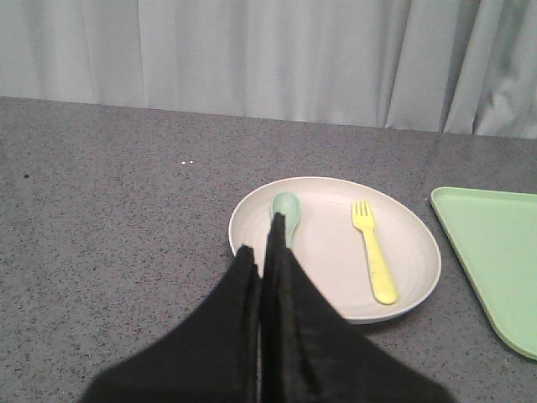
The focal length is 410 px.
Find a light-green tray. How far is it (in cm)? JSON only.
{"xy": [489, 226], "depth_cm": 53.0}
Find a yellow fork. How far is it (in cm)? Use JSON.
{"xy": [383, 285], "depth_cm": 41.8}
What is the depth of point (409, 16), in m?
0.661
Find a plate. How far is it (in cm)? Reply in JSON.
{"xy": [329, 248], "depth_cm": 47.3}
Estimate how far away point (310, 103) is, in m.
0.751
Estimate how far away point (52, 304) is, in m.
0.381
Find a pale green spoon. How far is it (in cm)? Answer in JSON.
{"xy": [286, 203], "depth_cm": 50.1}
